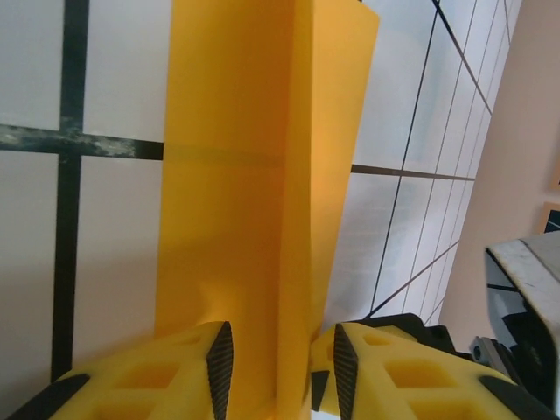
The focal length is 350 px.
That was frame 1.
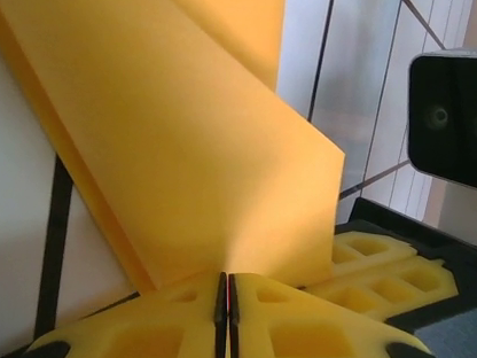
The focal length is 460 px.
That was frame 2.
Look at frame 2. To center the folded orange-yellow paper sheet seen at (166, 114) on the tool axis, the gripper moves 1.1 cm left and 4.0 cm up.
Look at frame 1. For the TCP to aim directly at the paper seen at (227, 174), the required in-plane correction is 1.6 cm left and 3.9 cm up.
